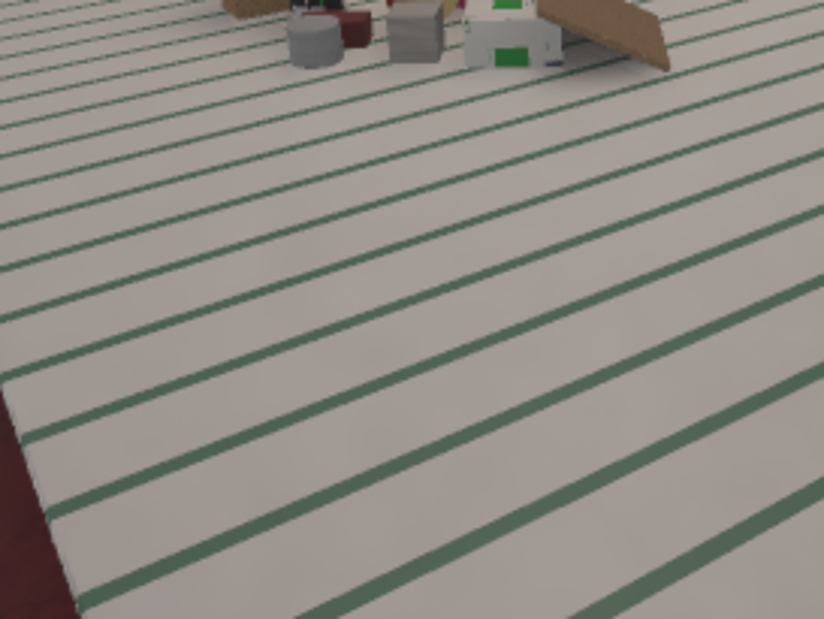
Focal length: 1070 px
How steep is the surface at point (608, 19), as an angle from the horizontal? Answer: 25 deg
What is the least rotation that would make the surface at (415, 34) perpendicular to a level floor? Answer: 0 deg
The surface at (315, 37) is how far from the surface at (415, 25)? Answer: 3.2 inches
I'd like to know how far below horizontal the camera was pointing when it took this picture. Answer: 33 deg
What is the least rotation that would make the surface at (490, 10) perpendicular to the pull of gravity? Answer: 2 deg
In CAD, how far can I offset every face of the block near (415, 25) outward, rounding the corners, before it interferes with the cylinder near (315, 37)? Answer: 1.7 inches
